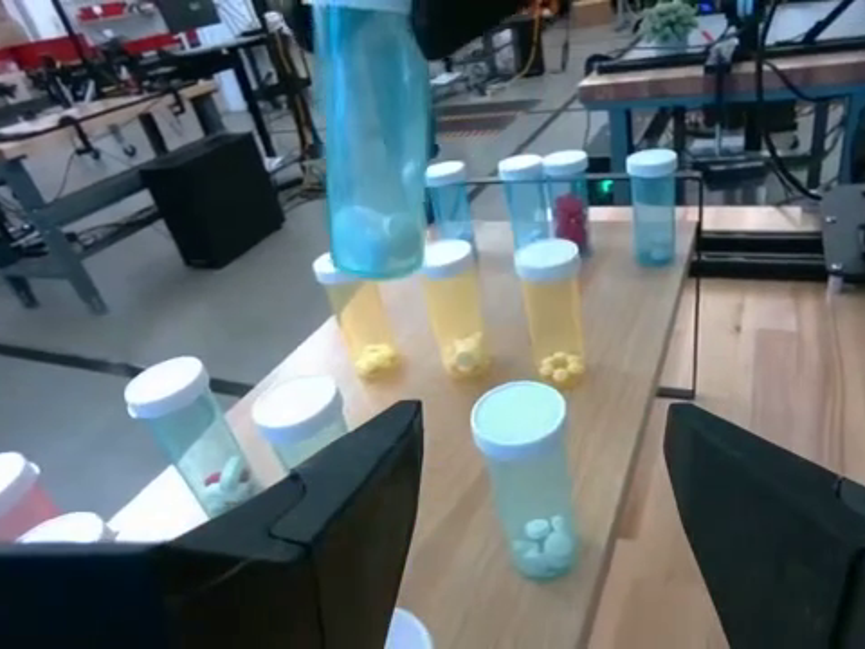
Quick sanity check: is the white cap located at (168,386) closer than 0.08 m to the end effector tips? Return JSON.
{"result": false}
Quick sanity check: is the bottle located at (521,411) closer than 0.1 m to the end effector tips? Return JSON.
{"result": true}
